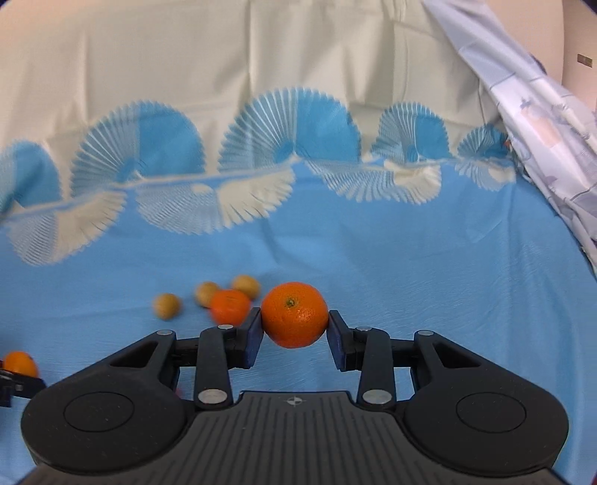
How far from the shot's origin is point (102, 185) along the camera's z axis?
15.84 inches

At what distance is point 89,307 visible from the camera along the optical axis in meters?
0.25

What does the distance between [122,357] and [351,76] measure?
54.4 centimetres

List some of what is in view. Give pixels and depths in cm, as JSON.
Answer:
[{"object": "mandarin", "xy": [294, 315], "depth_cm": 12.3}]

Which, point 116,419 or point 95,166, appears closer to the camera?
point 116,419

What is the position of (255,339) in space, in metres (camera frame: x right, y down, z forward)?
(-0.017, 0.036, 0.109)

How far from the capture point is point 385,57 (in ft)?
1.49

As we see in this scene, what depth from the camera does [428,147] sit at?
22.16 inches

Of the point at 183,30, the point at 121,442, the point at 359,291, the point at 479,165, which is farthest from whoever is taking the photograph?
the point at 479,165

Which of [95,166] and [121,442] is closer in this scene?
[121,442]

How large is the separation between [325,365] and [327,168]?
34.5 cm

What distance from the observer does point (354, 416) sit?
0.05 metres

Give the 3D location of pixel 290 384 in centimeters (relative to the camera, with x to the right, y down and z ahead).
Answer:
(-0.4, 10.2, 19.5)

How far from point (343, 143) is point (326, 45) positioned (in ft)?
0.66

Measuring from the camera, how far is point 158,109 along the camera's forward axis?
1.310 ft

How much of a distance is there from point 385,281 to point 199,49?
474 millimetres

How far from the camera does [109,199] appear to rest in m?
0.39

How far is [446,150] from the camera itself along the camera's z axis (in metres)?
0.58
